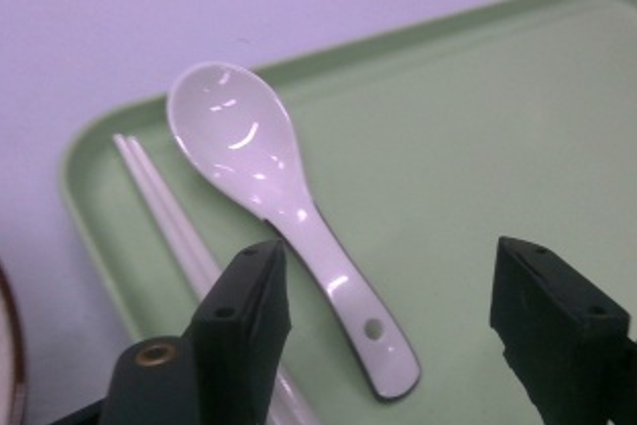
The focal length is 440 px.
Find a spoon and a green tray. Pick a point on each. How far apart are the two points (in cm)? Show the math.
Spoon: pixel (228, 123), depth ≈ 16.4 cm
Green tray: pixel (562, 125), depth ≈ 22.0 cm
Gap in the image plane ≈ 15.2 cm
Depth gap = 22.0 − 16.4 = 5.6 cm
Total distance = √(gap in the image plane² + depth gap²) = √(15.2² + 5.6²) = 16.2 cm
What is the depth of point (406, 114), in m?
0.202
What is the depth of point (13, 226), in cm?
14.3
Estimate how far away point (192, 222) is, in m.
0.152
